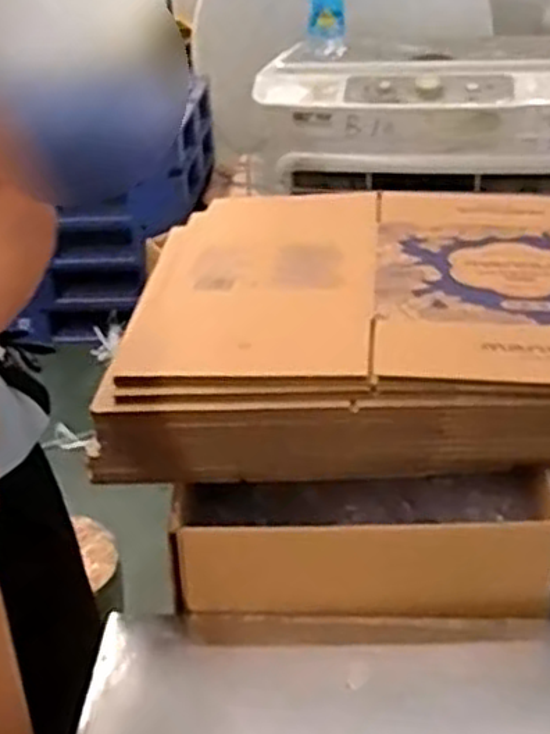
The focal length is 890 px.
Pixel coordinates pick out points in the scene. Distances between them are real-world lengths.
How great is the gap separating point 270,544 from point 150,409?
6.95 inches

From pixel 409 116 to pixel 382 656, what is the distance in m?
0.967

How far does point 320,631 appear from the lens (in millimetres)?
828

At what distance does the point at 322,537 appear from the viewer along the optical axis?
0.844m

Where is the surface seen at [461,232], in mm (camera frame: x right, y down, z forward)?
(260, -186, 1241)

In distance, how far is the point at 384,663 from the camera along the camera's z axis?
0.790 m

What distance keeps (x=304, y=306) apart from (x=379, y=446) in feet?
0.717

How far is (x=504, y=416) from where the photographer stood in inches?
33.41

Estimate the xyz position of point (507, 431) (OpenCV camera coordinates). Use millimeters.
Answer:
(223, 62, 856)

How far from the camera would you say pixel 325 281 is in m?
1.082

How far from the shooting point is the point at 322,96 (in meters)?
1.523

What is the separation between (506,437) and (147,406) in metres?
0.351

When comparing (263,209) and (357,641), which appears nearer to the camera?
(357,641)

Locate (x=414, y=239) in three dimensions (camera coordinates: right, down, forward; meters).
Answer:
(0.190, -0.173, 1.215)

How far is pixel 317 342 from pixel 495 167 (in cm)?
70.6

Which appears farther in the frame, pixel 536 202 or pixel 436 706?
pixel 536 202

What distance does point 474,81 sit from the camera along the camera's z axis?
1498mm

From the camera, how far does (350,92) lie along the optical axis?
1.523 m

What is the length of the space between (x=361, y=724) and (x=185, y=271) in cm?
62.7

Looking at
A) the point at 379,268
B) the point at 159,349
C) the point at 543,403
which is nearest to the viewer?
the point at 543,403

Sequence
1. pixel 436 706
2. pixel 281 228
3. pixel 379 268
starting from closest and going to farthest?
pixel 436 706, pixel 379 268, pixel 281 228

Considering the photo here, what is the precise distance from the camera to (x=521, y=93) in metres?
1.466

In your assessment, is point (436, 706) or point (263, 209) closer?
point (436, 706)
